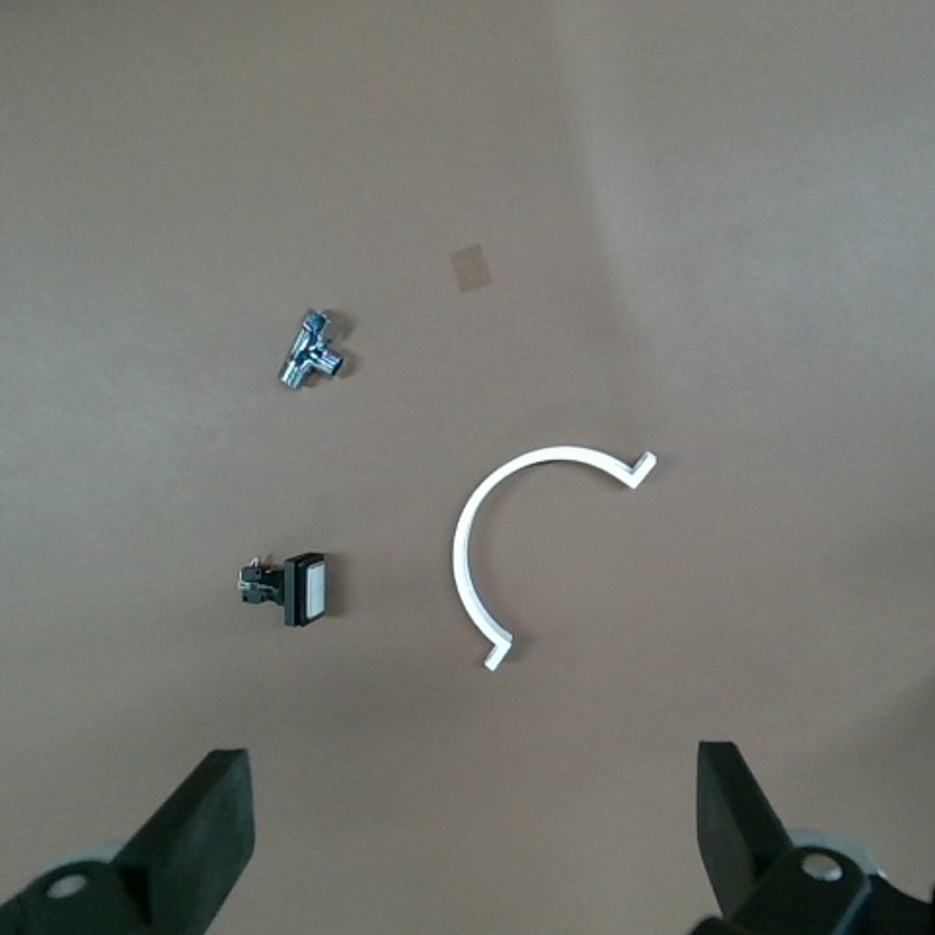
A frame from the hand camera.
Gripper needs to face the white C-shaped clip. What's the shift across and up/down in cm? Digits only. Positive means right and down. [+8.4, -2.9]
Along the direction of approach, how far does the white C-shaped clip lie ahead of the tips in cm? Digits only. 37.9
